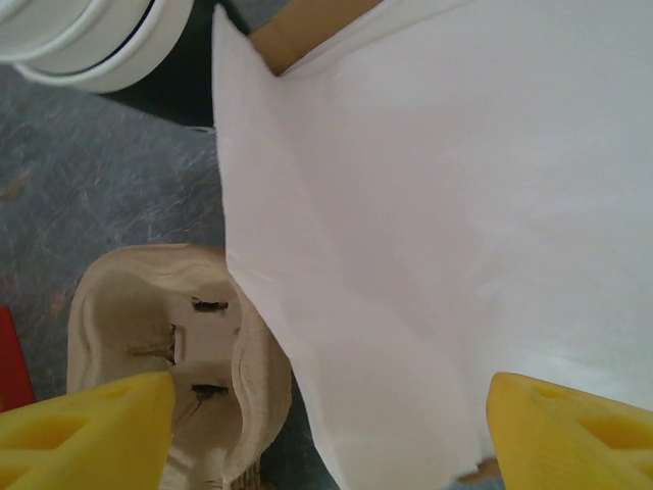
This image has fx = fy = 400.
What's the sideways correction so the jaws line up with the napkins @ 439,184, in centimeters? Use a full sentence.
Laterally, the napkins @ 439,184 lies away from the gripper tips by 4.9cm to the right.

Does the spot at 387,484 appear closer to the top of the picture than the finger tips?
No.

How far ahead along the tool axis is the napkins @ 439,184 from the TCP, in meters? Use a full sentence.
The along-axis distance from the fingertips to the napkins @ 439,184 works out to 0.107m.

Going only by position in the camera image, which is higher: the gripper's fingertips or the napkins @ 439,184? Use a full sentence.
In the camera image, the napkins @ 439,184 appears higher than the gripper's fingertips.

